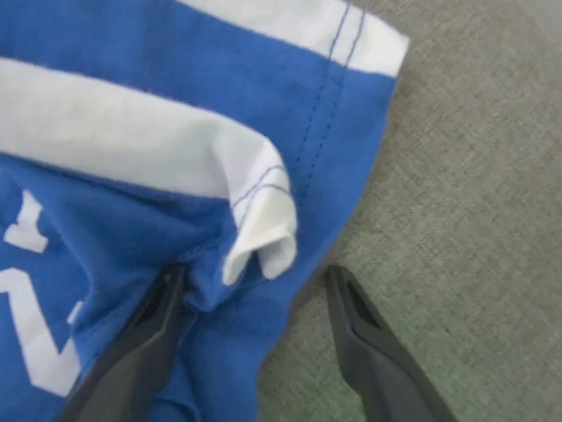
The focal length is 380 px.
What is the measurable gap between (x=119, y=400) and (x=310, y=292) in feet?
0.198

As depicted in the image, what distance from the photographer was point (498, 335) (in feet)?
0.400

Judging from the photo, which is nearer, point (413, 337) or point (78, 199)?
point (78, 199)

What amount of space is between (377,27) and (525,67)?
0.059 metres

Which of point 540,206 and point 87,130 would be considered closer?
point 87,130

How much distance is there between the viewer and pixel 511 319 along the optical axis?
12.3 cm

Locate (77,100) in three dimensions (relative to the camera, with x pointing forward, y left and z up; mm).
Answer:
(95, 53, 29)

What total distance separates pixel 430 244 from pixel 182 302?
76 millimetres

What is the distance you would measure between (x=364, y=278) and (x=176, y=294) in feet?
0.182

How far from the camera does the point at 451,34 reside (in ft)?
0.424

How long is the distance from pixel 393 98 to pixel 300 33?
0.035 metres

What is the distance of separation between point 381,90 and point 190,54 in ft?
0.183

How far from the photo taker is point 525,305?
12.5cm

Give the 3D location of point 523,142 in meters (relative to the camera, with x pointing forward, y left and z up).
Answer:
(0.131, -0.080, 0.023)

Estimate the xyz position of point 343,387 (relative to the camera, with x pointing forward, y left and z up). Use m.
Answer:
(0.111, -0.018, -0.052)

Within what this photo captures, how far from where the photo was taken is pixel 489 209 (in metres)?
0.126

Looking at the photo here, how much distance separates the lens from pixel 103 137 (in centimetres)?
9.5

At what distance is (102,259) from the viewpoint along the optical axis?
0.301ft

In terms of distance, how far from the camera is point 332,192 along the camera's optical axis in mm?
109

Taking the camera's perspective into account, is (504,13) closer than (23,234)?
No

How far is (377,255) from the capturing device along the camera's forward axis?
0.116 metres
